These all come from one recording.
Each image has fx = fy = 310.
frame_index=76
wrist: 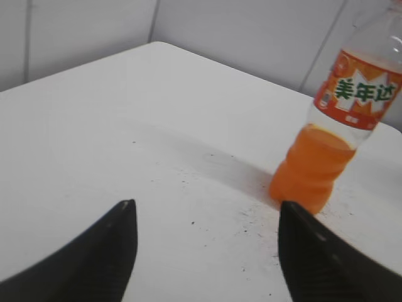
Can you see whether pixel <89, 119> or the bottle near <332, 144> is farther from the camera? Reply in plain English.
Pixel <89, 119> is further away.
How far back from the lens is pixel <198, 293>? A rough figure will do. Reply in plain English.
About 257 millimeters.
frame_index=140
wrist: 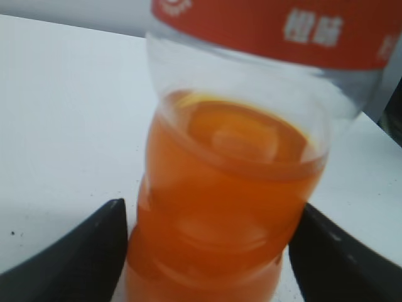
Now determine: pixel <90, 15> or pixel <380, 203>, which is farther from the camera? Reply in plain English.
That's pixel <90, 15>.
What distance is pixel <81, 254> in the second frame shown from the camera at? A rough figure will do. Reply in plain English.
About 78 millimeters.
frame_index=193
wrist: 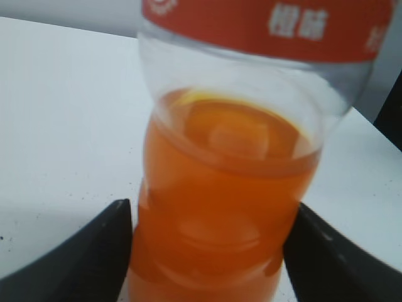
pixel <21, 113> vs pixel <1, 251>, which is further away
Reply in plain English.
Pixel <21, 113> lies farther out.
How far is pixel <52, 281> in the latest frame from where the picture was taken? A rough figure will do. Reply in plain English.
Roughly 66 millimeters from the viewpoint.
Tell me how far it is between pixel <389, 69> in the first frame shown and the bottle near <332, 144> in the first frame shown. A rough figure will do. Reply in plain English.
It's about 89 millimeters.
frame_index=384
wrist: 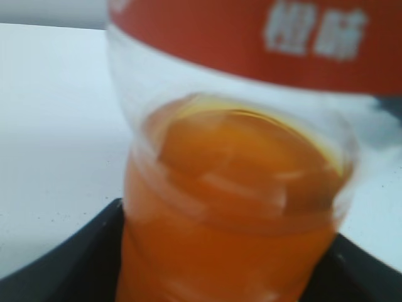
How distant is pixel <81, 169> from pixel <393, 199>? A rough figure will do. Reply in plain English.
Estimated: 199 millimeters.
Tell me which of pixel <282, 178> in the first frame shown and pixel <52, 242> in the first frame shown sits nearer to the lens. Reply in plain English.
pixel <52, 242> in the first frame shown
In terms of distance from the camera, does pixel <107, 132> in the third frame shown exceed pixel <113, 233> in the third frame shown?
Yes.
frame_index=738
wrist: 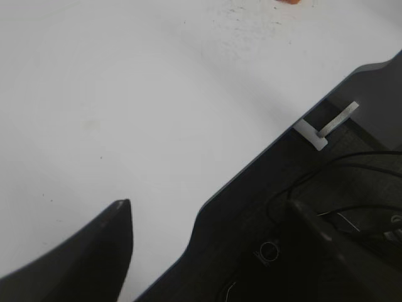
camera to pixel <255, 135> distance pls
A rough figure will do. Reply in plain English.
Maybe 338 millimeters.
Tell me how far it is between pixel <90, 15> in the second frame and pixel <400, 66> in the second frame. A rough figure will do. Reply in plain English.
I'd say 484 millimeters.
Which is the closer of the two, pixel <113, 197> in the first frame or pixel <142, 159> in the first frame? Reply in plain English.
The nearer one is pixel <113, 197> in the first frame.
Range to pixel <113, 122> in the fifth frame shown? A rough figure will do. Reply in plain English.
It's 336 millimeters away.
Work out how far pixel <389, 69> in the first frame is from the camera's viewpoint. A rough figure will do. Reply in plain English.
Pixel <389, 69> in the first frame sits about 289 millimeters away.
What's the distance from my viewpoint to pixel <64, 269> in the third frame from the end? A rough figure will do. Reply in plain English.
The depth is 70 millimeters.
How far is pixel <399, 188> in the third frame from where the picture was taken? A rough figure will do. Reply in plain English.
247 millimeters, roughly.
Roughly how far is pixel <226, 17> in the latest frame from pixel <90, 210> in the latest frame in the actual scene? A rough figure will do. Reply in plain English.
Around 318 millimeters, point to point.
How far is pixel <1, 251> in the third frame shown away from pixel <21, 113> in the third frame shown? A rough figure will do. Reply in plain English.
131 millimeters
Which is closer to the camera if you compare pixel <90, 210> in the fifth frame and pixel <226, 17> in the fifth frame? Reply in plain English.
Looks like pixel <90, 210> in the fifth frame.
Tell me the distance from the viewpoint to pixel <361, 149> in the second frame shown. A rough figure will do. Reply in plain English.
It's 295 millimeters away.
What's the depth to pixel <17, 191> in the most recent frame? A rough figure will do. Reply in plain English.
I'd say 290 millimeters.
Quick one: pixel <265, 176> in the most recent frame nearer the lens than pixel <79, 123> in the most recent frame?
No.
